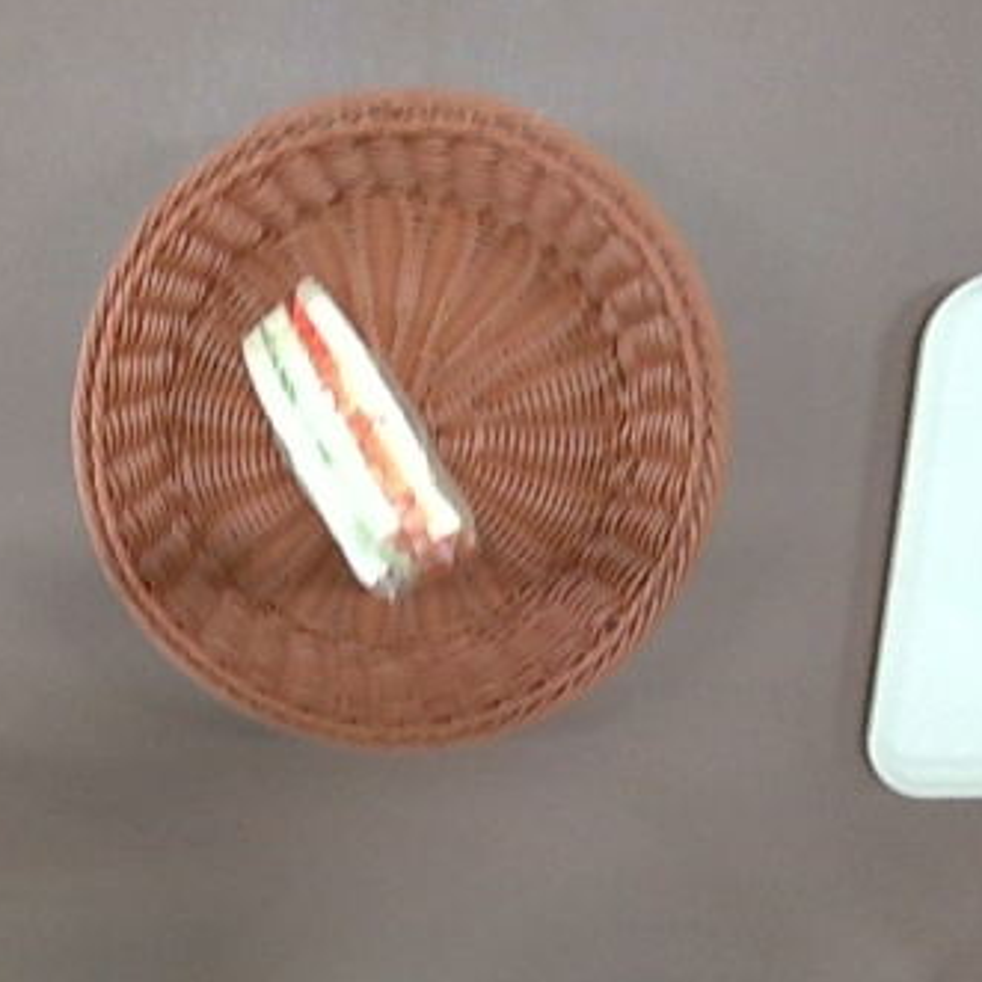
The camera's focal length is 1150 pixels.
**Question:** Measure the width of the basket at pixel 571,603 from the image. Give it in centimetres.
**Answer:** My estimate is 29.2 centimeters.

**Question:** The sandwich at pixel 357,434 is how far from the camera, in centimetres?
**Answer:** Roughly 47.8 centimeters from the viewpoint.

